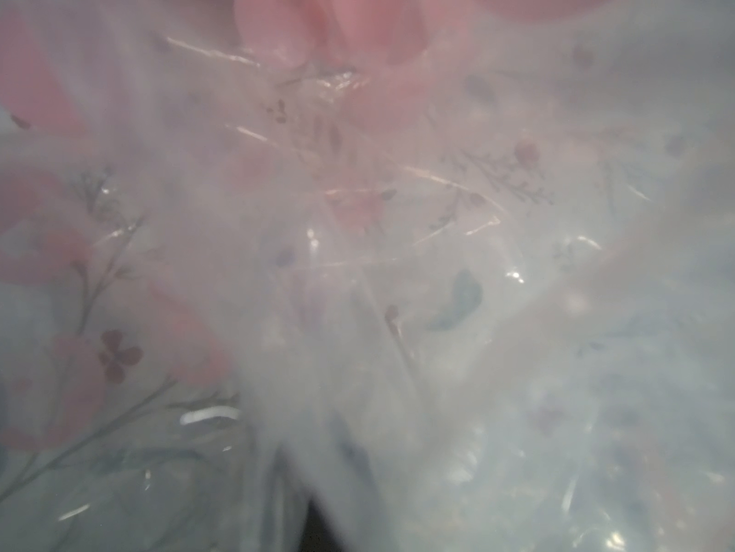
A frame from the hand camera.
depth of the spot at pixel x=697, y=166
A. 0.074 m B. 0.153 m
B.
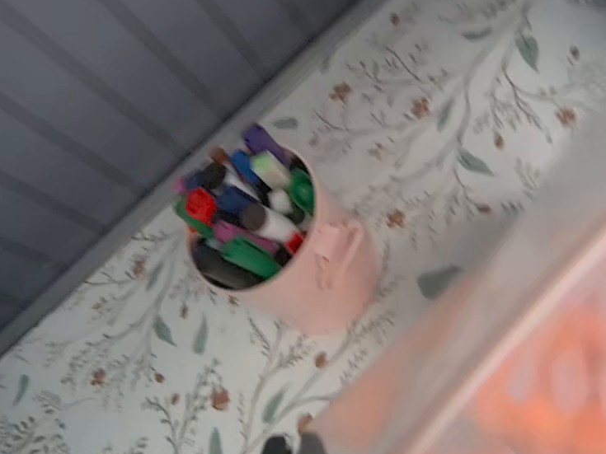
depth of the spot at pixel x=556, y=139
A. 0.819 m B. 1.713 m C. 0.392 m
C.
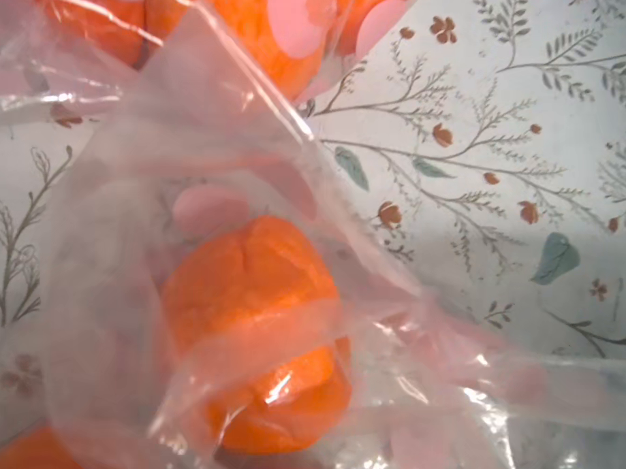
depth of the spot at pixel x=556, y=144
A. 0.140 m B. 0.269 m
B.
